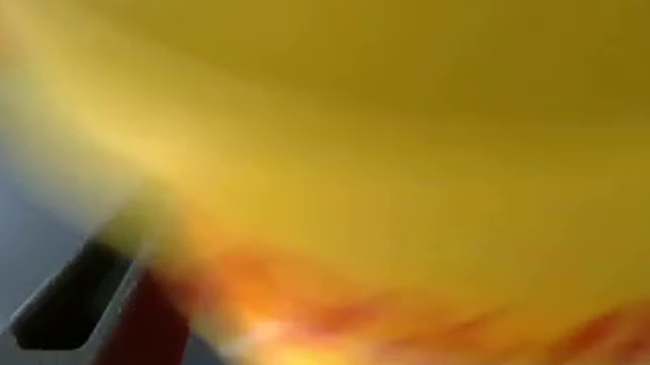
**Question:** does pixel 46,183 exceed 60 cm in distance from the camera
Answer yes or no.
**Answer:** No

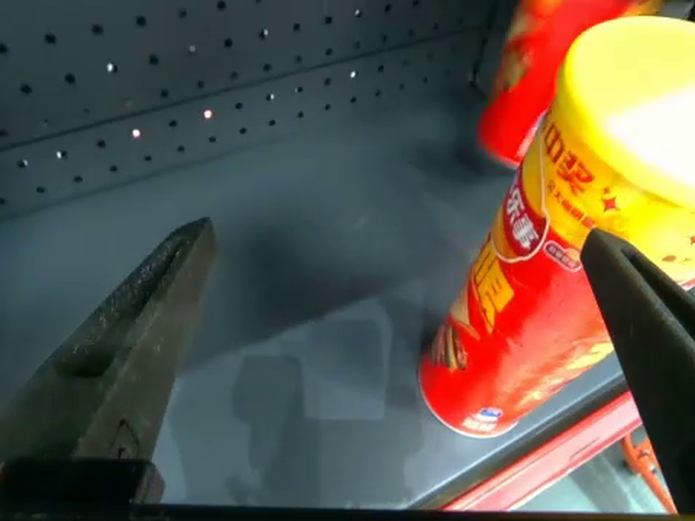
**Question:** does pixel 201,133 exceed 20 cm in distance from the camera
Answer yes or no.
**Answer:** Yes

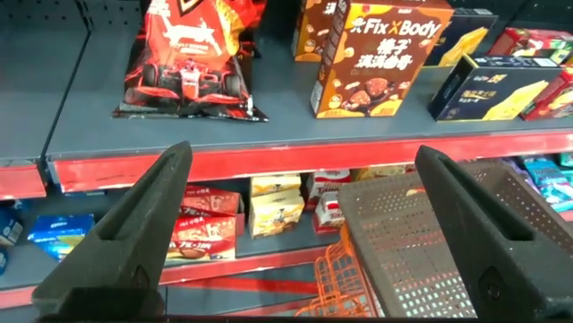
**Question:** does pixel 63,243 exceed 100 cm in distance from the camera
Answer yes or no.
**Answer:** No

